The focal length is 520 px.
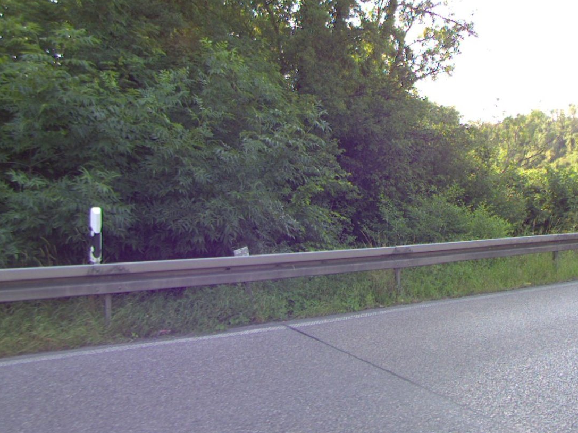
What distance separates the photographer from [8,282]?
5.36 m

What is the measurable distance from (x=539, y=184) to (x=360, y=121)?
50.5ft

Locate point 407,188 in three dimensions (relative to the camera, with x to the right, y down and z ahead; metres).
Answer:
(4.12, -0.95, 17.87)

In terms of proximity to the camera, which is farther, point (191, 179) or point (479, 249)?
point (479, 249)

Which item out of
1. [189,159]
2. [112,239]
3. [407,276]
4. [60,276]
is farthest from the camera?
[407,276]

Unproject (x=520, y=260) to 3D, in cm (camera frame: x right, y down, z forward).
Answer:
(419, 77, 920)

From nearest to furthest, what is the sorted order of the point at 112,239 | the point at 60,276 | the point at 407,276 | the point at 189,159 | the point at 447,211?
the point at 60,276
the point at 112,239
the point at 189,159
the point at 407,276
the point at 447,211

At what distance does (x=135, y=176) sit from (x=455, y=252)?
492 cm

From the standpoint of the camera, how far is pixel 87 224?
18.6ft

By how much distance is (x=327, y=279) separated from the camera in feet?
24.1

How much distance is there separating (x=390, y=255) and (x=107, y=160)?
13.2 ft

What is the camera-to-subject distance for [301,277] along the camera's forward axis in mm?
7367

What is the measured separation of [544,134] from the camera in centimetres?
2533

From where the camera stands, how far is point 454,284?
8.13 meters

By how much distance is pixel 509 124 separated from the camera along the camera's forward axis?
27643 mm

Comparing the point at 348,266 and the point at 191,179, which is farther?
the point at 191,179

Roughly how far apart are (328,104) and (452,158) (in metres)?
7.76

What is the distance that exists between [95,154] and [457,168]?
1623 centimetres

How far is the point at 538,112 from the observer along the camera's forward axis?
25.6m

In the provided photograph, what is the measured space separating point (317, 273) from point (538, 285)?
3.69 metres

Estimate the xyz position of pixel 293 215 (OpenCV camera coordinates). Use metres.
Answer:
(0.09, -0.01, 9.65)

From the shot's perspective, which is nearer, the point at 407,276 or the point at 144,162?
the point at 144,162

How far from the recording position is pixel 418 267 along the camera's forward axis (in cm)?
838
